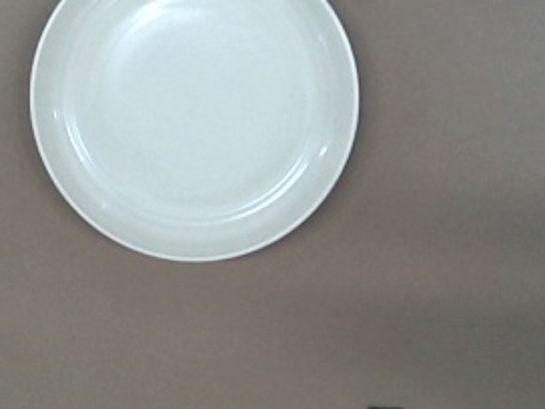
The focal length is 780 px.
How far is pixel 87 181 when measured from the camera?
1.581 feet

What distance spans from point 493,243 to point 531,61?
0.118 metres

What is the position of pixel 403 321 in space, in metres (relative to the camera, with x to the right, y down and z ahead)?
(0.084, 0.076, 0.526)

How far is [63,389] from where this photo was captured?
0.529 m

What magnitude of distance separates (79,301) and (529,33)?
33.5 cm

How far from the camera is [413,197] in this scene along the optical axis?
1.663 ft

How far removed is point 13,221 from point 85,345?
0.319 feet

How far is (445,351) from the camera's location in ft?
1.744

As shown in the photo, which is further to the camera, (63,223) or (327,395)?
(327,395)

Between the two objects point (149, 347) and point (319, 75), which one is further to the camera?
point (149, 347)

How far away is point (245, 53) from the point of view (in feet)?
1.559

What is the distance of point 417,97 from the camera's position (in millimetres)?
492

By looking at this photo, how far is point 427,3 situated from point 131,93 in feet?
0.628

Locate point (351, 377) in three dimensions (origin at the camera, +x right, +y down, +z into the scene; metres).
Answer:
(0.051, 0.114, 0.533)

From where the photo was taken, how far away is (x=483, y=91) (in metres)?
0.493

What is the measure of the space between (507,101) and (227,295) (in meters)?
0.217

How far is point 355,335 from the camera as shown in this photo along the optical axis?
0.527 metres

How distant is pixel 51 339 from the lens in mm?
521

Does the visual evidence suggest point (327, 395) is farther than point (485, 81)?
Yes

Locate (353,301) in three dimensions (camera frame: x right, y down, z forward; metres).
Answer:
(0.052, 0.062, 0.521)

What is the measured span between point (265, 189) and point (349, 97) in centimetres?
7.9
